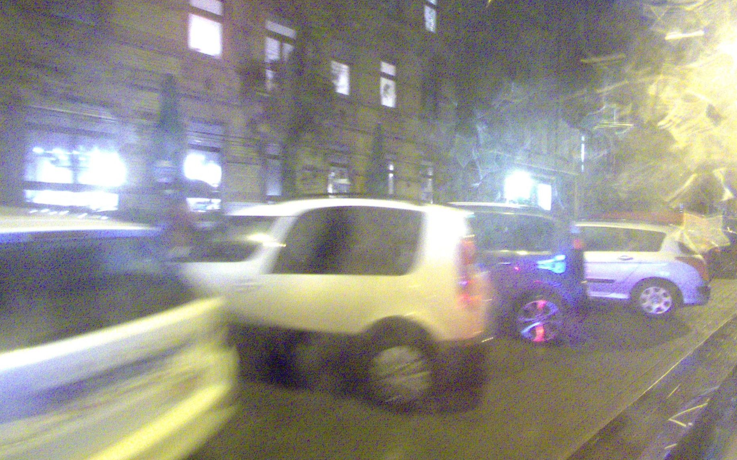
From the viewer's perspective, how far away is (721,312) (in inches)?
277

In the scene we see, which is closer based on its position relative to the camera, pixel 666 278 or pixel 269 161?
pixel 666 278

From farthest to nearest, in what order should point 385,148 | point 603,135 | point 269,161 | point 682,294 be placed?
point 603,135 > point 385,148 > point 269,161 > point 682,294

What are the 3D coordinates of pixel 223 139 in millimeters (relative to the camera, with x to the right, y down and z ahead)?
(-4261, -2533, 11498)

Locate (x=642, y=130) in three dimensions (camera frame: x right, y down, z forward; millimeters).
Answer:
(24309, -8531, 35419)

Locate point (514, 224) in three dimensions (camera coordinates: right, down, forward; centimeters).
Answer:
(183, -7, 500)

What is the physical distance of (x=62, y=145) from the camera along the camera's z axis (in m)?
9.15

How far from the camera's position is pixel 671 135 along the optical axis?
41.7 metres

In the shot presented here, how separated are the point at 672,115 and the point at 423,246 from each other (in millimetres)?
48392

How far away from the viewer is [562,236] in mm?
4831

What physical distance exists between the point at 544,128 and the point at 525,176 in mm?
3854

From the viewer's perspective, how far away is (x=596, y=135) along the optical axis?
95.7 feet

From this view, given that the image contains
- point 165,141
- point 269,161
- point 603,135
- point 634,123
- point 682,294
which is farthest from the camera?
point 634,123

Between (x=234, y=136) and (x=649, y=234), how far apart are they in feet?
31.0

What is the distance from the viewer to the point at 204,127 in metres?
11.2

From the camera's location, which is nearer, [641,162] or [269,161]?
[269,161]

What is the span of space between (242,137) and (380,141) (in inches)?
168

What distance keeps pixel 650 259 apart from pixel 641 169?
23.3m

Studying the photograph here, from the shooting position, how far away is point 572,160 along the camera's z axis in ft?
86.0

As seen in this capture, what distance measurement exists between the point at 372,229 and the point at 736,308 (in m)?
8.04

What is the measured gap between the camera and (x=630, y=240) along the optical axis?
6.58 metres

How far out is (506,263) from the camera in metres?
4.93

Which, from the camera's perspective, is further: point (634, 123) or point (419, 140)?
point (634, 123)
